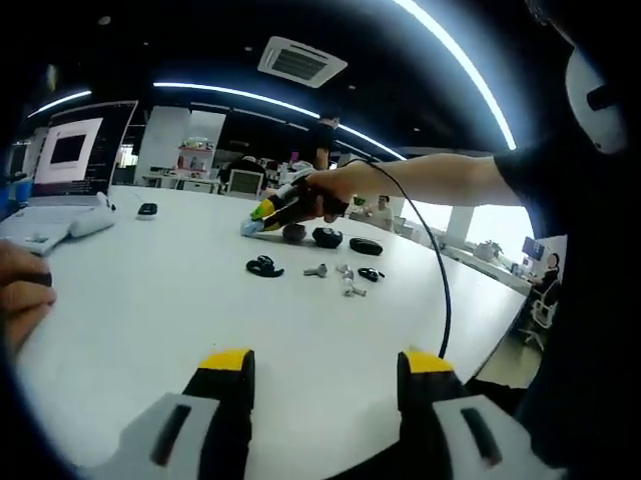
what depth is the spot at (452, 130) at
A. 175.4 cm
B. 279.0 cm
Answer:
B
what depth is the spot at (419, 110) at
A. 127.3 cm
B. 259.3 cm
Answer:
B
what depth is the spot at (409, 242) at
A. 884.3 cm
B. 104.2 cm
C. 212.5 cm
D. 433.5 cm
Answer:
B
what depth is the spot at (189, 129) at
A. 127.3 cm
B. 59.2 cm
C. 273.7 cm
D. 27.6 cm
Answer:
C
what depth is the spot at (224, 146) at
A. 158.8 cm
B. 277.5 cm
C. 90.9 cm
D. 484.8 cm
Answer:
D
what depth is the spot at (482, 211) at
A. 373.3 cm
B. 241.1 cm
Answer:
A
